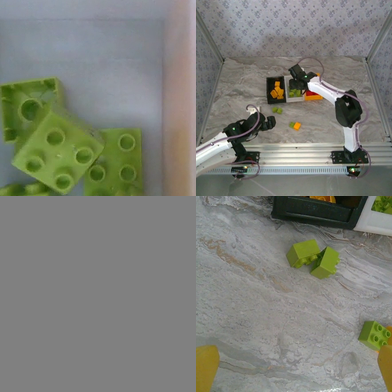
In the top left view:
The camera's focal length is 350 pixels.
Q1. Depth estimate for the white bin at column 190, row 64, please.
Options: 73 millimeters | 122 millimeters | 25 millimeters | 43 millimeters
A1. 122 millimeters

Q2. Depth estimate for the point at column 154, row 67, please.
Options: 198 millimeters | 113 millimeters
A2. 198 millimeters

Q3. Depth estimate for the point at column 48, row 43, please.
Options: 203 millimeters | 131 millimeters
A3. 203 millimeters

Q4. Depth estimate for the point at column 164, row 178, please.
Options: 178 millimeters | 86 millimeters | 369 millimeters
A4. 178 millimeters

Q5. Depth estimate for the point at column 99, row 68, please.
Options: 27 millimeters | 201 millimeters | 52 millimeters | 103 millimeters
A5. 201 millimeters

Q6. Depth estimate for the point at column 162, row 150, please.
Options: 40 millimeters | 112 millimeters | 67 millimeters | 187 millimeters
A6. 187 millimeters

